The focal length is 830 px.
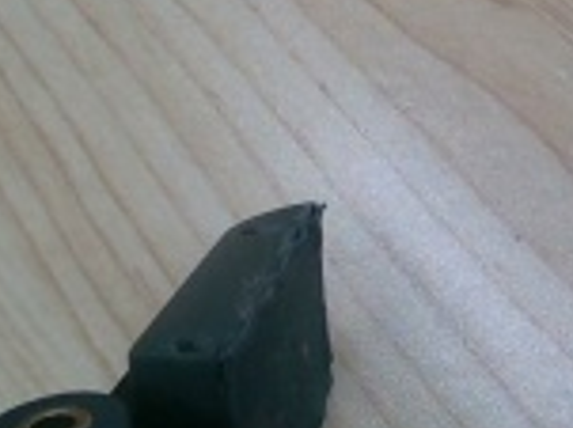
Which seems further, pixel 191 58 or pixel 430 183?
pixel 191 58

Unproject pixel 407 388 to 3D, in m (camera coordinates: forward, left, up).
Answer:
(0.105, -0.016, -0.022)

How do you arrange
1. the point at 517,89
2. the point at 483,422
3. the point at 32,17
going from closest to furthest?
the point at 483,422, the point at 517,89, the point at 32,17

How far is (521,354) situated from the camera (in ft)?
0.342

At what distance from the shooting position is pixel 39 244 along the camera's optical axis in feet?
0.422

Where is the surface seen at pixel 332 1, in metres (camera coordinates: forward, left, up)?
(0.143, -0.008, 0.036)

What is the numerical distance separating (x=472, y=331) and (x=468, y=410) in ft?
0.036

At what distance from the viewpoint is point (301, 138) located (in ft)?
0.425

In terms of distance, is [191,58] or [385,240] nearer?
[385,240]

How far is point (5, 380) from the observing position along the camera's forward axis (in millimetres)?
119

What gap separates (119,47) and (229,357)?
0.092 m

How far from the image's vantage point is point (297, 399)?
8.1cm

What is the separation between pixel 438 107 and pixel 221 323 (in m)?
0.069

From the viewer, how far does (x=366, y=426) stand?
0.342 feet

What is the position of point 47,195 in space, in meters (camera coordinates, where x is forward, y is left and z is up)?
(0.133, 0.034, 0.003)

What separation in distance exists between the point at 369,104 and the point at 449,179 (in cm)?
1.9

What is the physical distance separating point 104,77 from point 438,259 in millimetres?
64

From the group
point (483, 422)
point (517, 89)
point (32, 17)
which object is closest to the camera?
point (483, 422)

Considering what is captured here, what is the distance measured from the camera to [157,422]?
6.8cm

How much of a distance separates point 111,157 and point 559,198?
0.223 feet

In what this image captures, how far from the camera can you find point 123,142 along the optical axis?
136mm

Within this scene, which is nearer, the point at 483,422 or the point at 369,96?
the point at 483,422

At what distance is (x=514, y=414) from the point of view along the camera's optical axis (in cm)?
10.0
